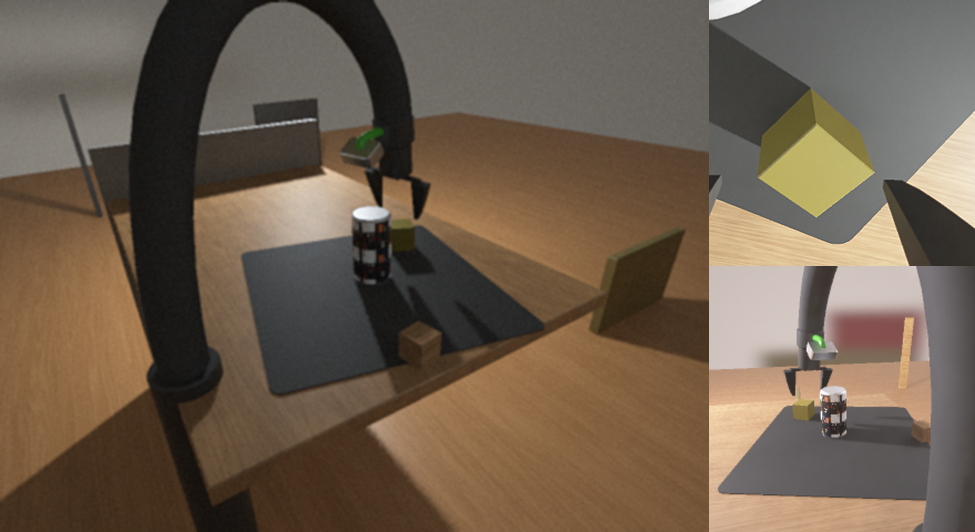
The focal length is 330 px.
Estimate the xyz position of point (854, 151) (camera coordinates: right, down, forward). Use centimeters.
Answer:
(0.7, 1.1, 19.8)

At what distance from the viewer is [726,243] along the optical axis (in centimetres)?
28.7

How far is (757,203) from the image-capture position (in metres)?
0.265

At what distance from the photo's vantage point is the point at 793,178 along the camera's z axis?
195mm

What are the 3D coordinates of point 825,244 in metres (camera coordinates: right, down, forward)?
(-0.015, 0.102, 0.303)

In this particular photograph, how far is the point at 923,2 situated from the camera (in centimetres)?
20.4

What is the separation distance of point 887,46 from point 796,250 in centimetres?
19.8

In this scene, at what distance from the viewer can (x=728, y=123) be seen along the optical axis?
225mm

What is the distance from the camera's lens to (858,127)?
241 mm

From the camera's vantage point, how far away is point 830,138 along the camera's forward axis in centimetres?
18.4

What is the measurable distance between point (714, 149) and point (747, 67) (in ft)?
0.225

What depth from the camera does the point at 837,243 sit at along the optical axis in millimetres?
301

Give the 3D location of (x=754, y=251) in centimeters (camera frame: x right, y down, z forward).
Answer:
(-8.1, 10.9, 29.6)

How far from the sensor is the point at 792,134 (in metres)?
0.193
